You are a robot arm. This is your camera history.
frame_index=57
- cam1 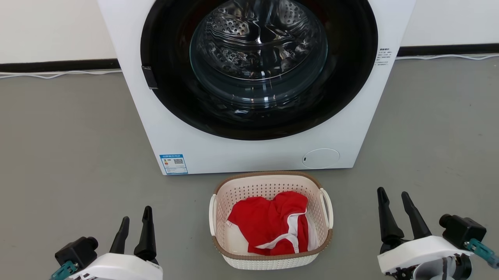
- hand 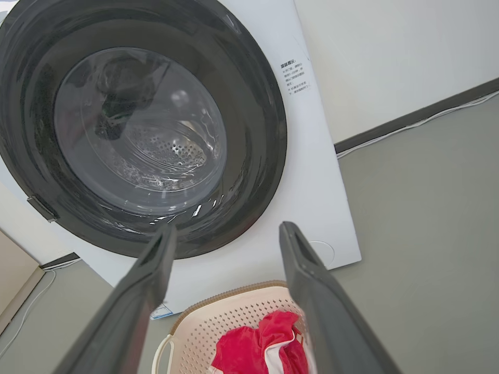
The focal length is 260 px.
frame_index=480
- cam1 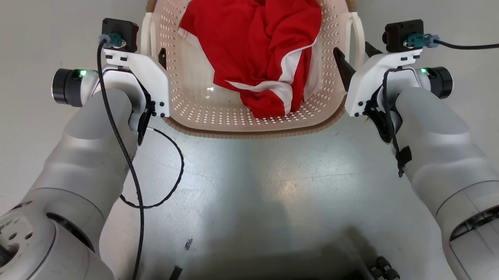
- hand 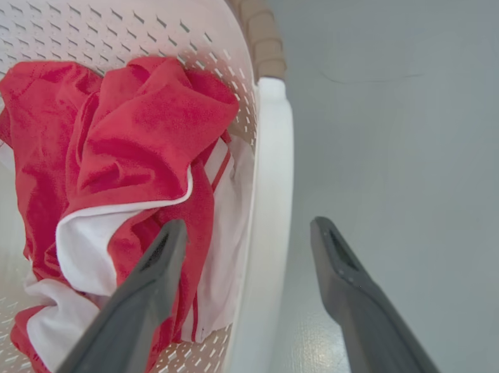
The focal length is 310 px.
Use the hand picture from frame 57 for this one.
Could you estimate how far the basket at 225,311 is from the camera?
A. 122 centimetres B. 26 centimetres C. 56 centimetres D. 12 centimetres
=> C. 56 centimetres
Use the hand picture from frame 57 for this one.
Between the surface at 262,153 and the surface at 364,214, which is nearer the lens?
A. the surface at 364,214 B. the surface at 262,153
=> B. the surface at 262,153
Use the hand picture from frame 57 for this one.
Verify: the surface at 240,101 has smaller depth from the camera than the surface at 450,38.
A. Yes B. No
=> A. Yes
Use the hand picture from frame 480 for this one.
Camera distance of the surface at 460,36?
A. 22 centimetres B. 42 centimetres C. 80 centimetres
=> A. 22 centimetres
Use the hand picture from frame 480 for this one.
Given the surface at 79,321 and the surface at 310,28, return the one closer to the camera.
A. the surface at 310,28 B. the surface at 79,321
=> B. the surface at 79,321
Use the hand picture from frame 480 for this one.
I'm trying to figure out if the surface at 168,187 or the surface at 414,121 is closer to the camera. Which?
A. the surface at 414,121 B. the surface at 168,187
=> B. the surface at 168,187
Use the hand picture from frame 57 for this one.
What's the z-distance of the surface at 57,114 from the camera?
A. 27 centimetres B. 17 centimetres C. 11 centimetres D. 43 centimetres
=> D. 43 centimetres
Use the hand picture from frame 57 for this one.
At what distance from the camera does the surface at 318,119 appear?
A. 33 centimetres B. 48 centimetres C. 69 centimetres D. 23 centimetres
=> B. 48 centimetres
